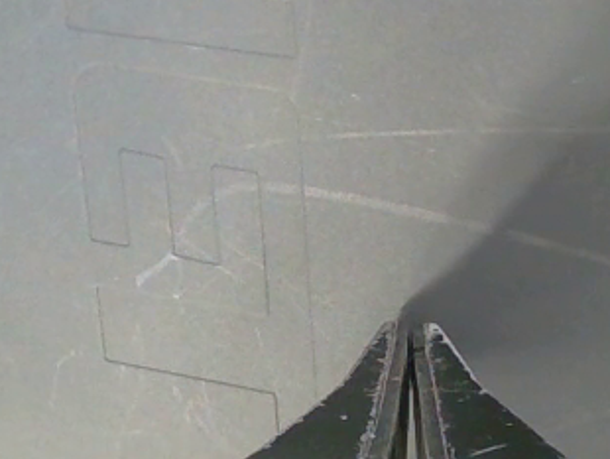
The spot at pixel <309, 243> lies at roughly 15.8 centimetres from the camera.
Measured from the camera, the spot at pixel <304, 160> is 15.5 centimetres away.
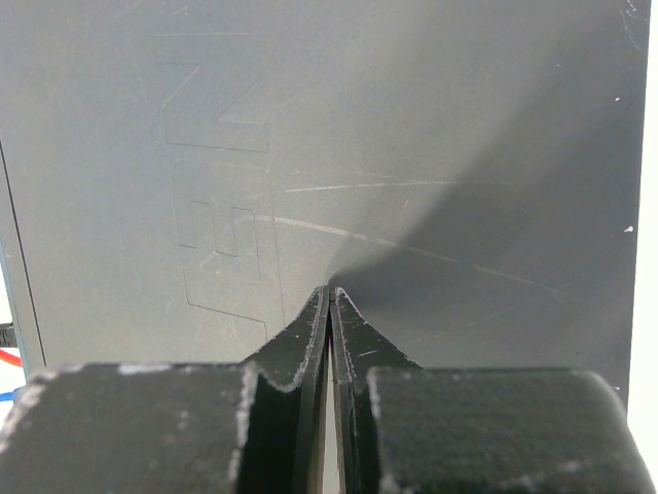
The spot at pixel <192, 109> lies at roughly 16.3 centimetres from the camera.
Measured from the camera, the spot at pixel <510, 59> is 12.1 centimetres away.
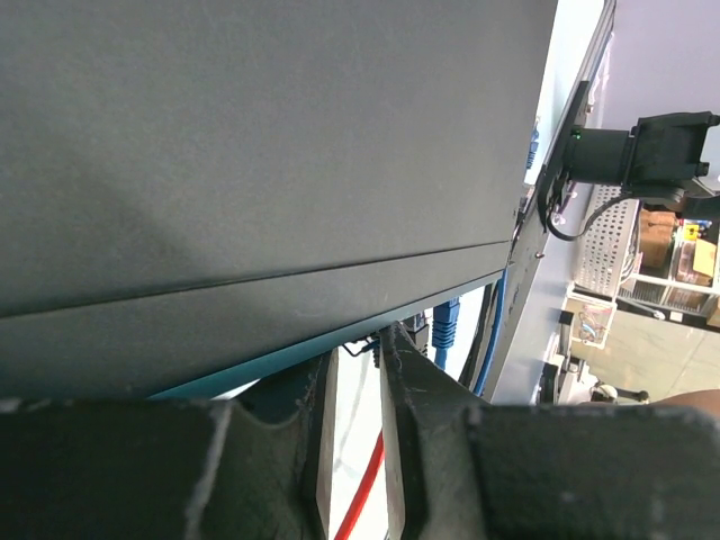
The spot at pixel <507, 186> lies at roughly 20.2 centimetres from the camera.
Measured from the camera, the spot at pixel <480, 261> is 19.2 centimetres away.
